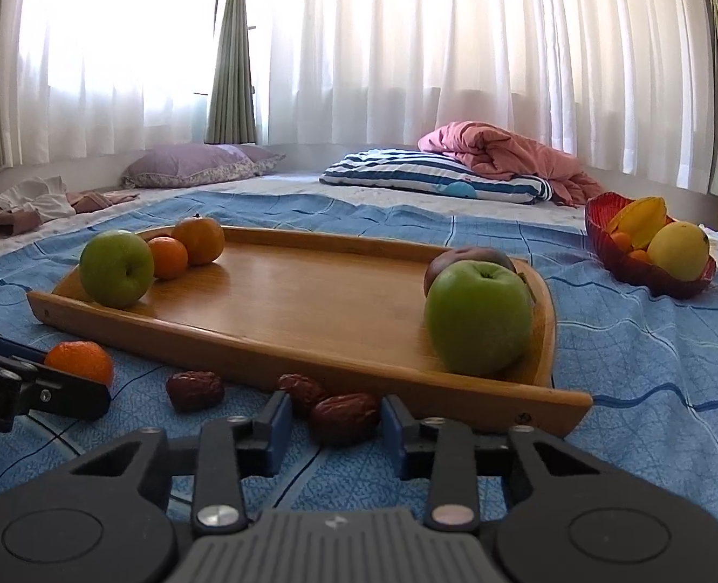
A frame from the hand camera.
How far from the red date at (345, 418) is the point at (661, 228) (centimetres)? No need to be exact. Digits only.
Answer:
51
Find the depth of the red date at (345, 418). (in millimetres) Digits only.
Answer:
163
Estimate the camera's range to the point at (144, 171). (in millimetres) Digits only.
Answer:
1321
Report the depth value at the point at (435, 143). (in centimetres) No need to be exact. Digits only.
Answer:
130
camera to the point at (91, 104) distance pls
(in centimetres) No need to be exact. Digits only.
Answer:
107
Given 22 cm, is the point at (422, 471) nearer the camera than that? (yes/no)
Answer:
yes
